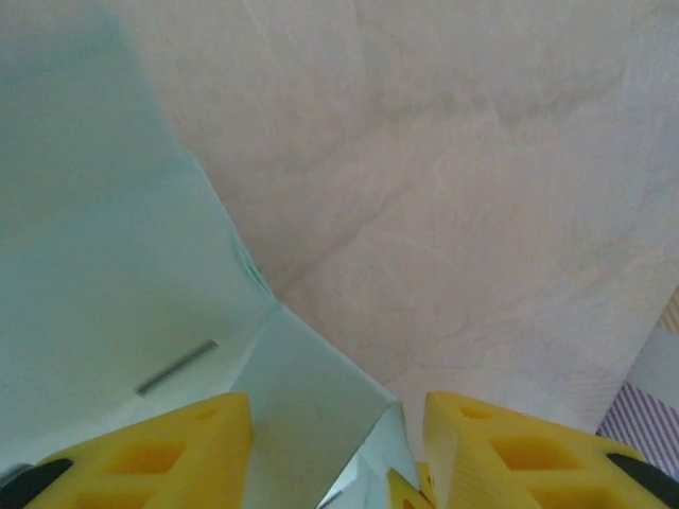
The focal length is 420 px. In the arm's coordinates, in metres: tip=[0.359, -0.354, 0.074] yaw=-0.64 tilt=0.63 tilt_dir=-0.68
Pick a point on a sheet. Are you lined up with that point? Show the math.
Sheet: pixel (97, 266)
Spot straight below the gripper: (337, 413)
Offset right in the image ≈ -0.034 m
Offset up in the image ≈ 0.026 m
Image right, in the arm's axes = (cos(yaw), sin(yaw)) = (cos(-0.64), sin(-0.64)) = (0.802, -0.597)
Image up, in the arm's axes = (-sin(yaw), cos(yaw)) = (0.597, 0.802)
Move = offset right * image right + offset up * image up = -0.034 * (0.802, -0.597) + 0.026 * (0.597, 0.802) = (-0.012, 0.041) m
New position = tip + move = (0.359, -0.354) + (-0.012, 0.041) = (0.347, -0.313) m
Length of the move = sqrt((-0.012)^2 + 0.041^2) = 0.043 m
Lined up (within 0.02 m)? 0.043 >= 0.02, so no
